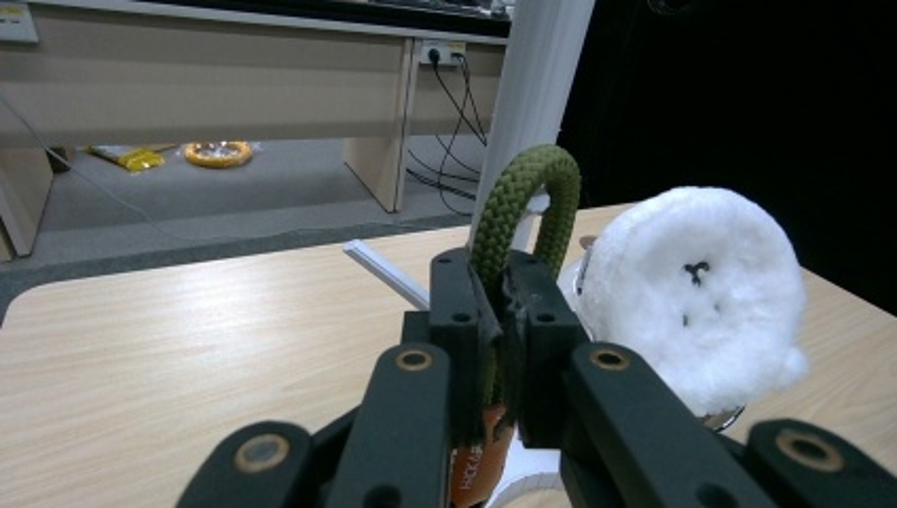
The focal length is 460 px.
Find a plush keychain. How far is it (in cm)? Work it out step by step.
Position in the image: (684, 291)
Opposite edges: (643, 201), (745, 403)
Span in the image = √((745 - 643)² + (403 - 201)²) = 226 px
True span ≈ 13.0 cm
Depth = focal length × true span / span in the image = 460 × 13.0 / 226 = 26.5 cm
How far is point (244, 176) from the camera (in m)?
1.868
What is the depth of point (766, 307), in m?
0.271
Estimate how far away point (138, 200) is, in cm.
158.2
